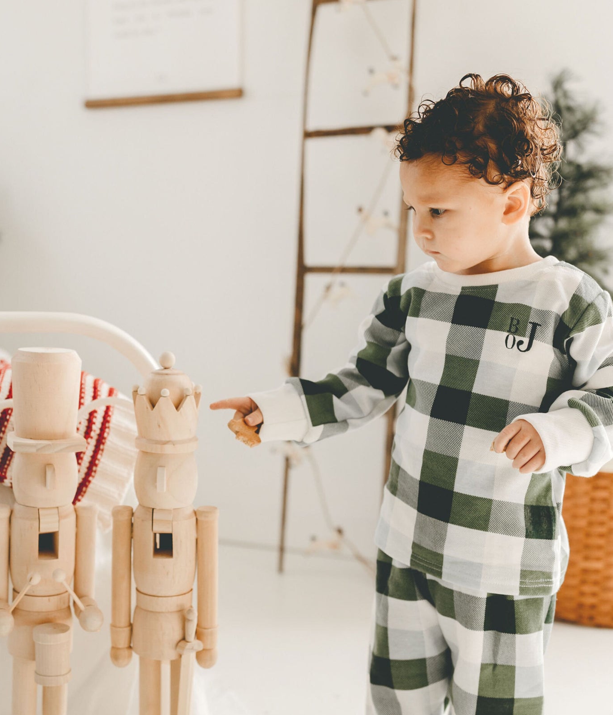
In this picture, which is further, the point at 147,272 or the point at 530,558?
the point at 147,272

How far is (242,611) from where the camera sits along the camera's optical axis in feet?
5.79

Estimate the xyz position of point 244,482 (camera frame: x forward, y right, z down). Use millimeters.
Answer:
(2199, -189, 381)

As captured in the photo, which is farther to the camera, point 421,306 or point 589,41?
point 589,41

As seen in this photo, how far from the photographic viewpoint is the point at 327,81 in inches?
78.4

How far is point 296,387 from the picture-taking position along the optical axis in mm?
910

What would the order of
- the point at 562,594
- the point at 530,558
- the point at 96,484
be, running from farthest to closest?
1. the point at 562,594
2. the point at 96,484
3. the point at 530,558

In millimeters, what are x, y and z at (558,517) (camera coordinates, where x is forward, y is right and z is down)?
(864, 303, 192)

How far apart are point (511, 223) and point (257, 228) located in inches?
53.7

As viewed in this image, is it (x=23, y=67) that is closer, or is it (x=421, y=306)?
(x=421, y=306)

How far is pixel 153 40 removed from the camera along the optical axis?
85.3 inches

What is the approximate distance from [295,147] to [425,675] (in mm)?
1529

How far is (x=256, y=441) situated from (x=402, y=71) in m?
1.33

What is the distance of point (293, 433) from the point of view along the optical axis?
0.90 metres

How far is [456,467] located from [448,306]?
0.19 meters

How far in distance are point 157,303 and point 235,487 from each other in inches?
24.5

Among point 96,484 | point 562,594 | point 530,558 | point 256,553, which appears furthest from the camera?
point 256,553

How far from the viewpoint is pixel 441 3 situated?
187cm

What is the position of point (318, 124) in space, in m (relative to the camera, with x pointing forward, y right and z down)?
(2.01, 0.03, -0.65)

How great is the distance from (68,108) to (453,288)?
1839mm

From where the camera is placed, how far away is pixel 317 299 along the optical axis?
6.78 ft

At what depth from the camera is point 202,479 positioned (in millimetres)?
2260

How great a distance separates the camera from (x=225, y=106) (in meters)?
2.11
